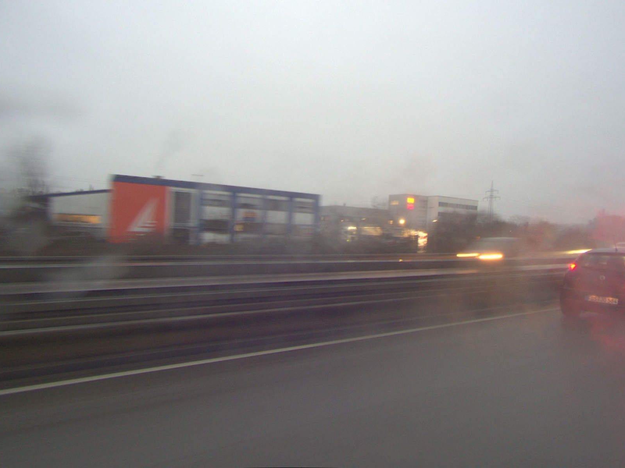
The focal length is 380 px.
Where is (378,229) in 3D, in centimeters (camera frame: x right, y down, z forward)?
(1094, -79, 6464)

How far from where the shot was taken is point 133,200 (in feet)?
134

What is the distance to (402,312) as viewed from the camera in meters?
7.49

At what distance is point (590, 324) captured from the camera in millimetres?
6407

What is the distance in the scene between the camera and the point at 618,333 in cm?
624

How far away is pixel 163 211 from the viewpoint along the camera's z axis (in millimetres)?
42499

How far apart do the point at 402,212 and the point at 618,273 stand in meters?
53.7

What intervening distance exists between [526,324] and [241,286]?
511 cm

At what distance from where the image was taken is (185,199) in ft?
144

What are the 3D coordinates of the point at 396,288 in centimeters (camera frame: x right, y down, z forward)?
(173, 109, 802)

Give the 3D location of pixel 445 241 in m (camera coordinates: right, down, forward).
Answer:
(10.42, 0.56, 30.74)

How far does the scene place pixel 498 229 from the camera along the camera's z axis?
35.8 m

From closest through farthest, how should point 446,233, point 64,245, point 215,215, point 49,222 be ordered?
point 64,245, point 49,222, point 446,233, point 215,215

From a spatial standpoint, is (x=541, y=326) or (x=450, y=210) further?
(x=450, y=210)

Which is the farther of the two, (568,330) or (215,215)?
(215,215)

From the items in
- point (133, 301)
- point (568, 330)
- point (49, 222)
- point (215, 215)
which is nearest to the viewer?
point (133, 301)

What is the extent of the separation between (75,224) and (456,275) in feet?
62.6

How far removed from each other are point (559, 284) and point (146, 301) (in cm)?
672

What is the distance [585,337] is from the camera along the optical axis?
20.7 ft

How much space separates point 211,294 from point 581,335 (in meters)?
5.83

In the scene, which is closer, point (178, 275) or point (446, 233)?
point (178, 275)

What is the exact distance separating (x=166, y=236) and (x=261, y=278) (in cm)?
1684

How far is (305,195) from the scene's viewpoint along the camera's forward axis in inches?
2036
